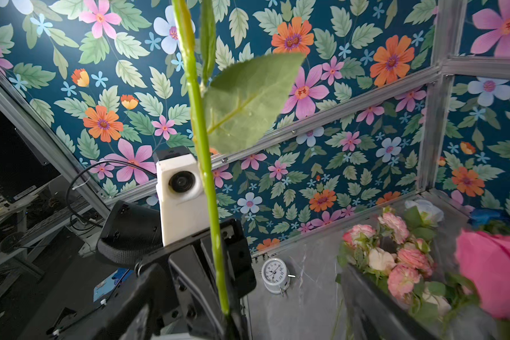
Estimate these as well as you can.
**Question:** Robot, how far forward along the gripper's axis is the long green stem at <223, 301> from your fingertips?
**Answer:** 0.6 centimeters

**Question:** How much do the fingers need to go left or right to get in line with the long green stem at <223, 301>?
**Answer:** left: 1.4 centimeters

